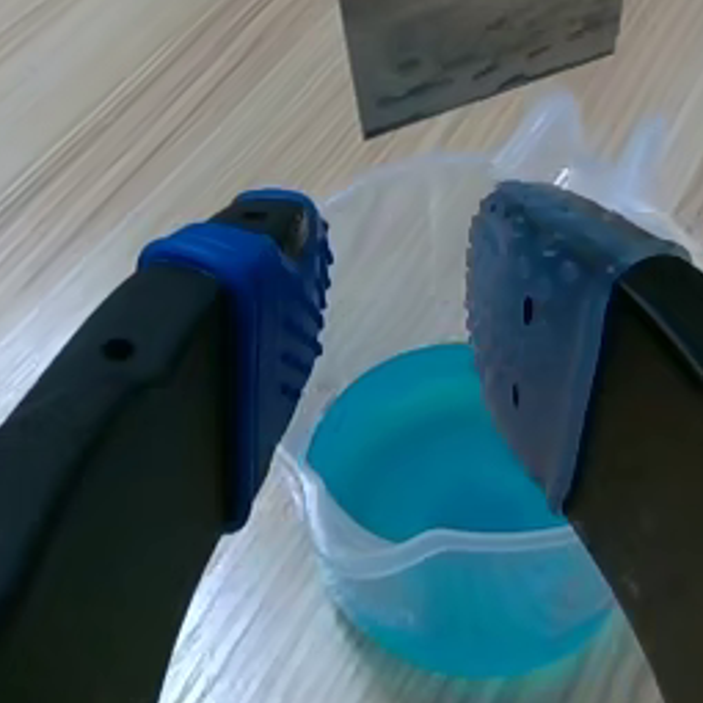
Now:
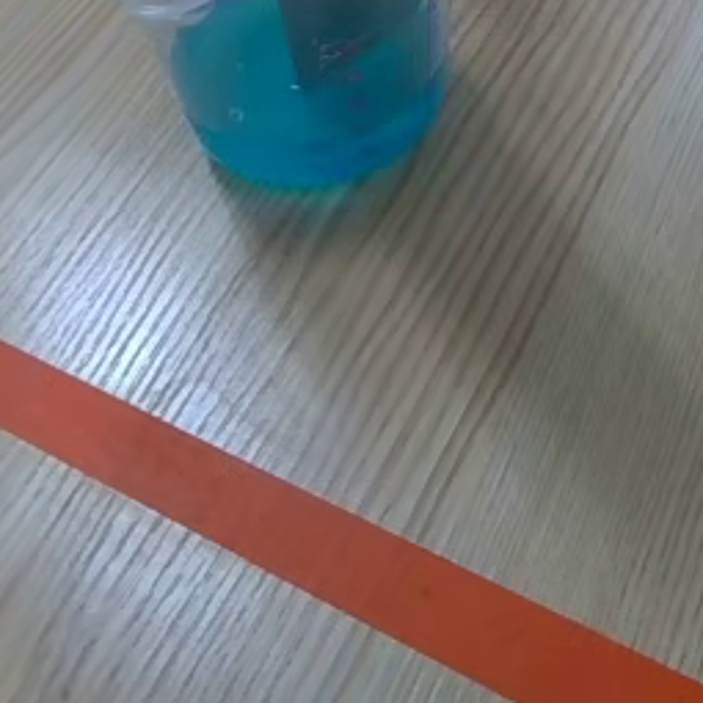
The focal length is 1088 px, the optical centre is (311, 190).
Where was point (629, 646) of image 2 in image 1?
out of view
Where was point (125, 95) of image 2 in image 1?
hidden
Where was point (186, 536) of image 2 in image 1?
out of view
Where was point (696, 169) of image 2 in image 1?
out of view
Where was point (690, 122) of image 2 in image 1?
out of view
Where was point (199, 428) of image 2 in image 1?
out of view
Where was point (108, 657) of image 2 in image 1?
out of view
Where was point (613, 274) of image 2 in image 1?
out of view
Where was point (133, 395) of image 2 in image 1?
out of view
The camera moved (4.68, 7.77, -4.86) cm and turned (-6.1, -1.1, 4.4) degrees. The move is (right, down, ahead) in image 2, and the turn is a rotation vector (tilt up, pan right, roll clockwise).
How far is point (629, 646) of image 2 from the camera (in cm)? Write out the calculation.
Match in image 1: out of view, so can't triangulate
Depth by eye: about 21.6 cm
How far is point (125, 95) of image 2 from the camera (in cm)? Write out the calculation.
Match in image 1: hidden, so can't triangulate
Depth by eye: about 33.5 cm
